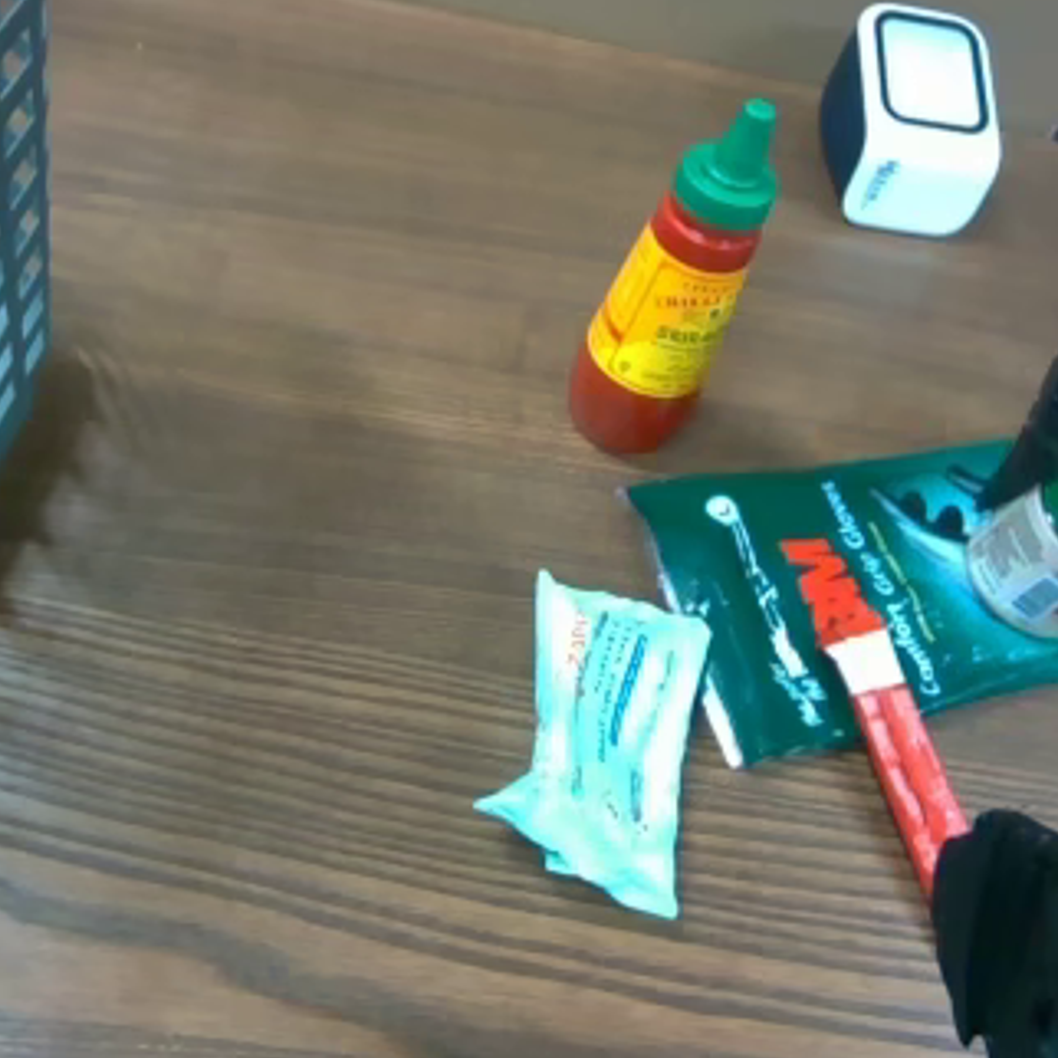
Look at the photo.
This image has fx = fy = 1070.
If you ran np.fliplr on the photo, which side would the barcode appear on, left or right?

Left

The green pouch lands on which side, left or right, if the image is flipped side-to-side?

Left

